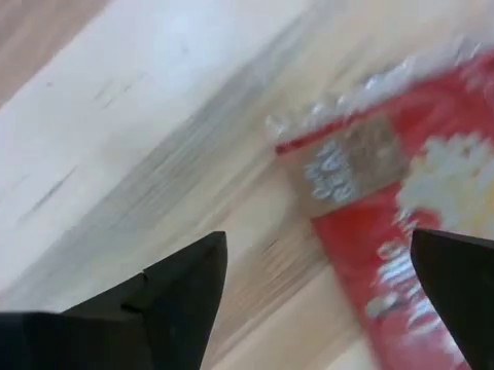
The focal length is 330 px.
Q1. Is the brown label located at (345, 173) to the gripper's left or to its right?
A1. Right

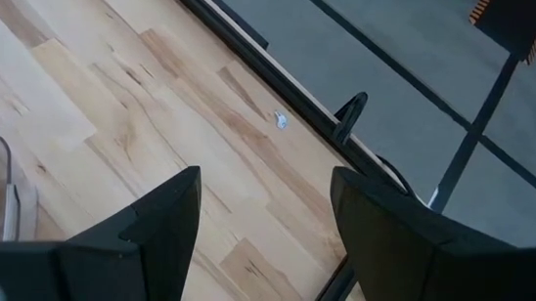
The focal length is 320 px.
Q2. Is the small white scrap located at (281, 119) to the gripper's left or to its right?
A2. Right

